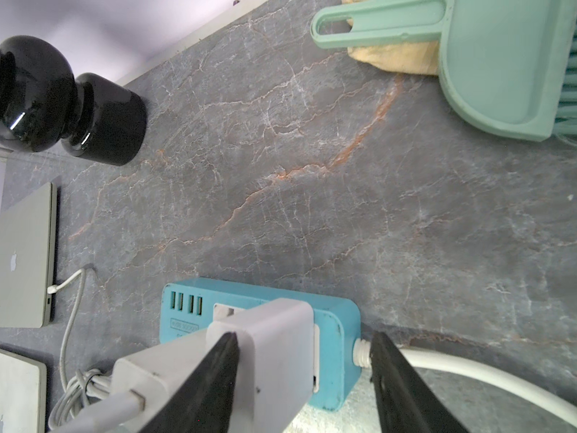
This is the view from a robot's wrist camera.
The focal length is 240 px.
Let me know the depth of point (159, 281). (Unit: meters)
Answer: 0.26 meters.
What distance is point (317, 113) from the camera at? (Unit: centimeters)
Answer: 18 centimeters.
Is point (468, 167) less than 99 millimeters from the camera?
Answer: No.
